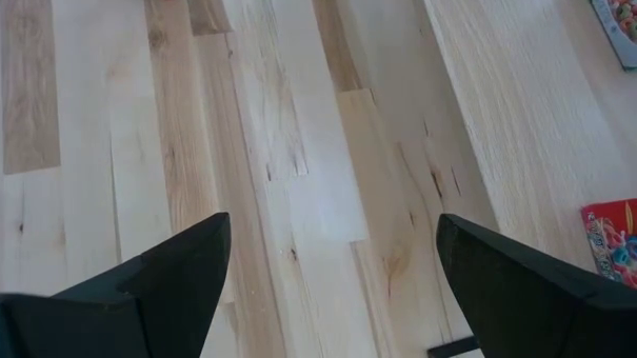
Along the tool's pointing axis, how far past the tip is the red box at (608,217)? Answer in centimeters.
about 5.8 cm

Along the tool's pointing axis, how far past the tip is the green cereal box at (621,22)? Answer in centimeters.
about 13.4 cm

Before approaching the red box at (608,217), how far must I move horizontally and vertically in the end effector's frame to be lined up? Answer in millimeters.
right: 146 mm; down: 28 mm

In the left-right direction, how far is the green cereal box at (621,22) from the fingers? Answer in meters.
right: 0.187 m

